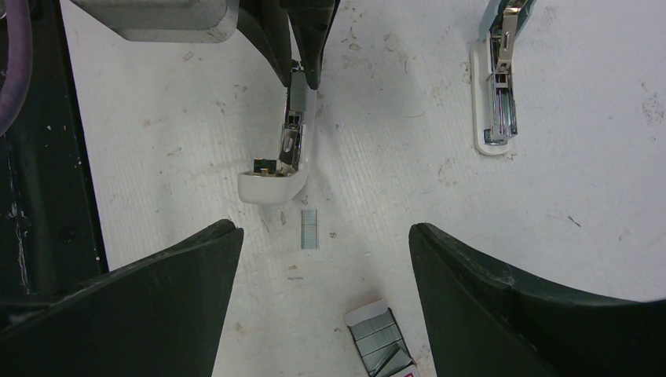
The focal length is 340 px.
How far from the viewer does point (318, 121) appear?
0.302 m

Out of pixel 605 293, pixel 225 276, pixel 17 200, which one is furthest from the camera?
pixel 17 200

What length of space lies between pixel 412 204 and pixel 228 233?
7.55 inches

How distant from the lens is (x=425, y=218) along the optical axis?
0.288m

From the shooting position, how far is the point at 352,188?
0.963 feet

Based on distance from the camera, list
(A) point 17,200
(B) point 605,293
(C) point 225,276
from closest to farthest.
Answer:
(C) point 225,276 < (B) point 605,293 < (A) point 17,200

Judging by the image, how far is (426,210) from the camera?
0.949ft

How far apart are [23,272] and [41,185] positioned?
0.075m

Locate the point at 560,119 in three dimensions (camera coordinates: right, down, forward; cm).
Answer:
(20.2, -6.0, 29.6)

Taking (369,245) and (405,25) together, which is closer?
(369,245)

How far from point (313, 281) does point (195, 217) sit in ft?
0.378

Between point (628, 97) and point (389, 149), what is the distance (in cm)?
21.7

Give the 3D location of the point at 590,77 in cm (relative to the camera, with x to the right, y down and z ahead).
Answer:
(23.2, -9.9, 30.1)

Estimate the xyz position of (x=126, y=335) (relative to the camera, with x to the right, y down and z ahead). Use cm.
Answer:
(-4.1, 3.0, 6.8)

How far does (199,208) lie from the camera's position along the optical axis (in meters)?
0.295

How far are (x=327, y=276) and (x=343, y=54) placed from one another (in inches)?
7.78

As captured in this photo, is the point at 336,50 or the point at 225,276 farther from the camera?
the point at 336,50

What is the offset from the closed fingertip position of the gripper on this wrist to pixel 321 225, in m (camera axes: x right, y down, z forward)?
(-0.005, 0.014, 0.141)

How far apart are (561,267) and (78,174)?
42.5cm

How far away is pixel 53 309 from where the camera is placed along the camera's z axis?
0.050 meters

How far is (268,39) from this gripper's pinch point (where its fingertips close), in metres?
0.120

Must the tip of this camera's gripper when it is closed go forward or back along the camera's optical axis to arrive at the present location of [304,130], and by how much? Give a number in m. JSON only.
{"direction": "forward", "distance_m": 0.125}

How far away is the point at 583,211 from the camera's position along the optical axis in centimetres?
28.5

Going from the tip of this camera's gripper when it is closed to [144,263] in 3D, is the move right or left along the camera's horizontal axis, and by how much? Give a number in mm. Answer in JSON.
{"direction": "left", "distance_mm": 48}

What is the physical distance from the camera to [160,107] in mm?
308

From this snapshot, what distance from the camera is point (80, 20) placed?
0.322 meters

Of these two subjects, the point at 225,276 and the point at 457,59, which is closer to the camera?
the point at 225,276
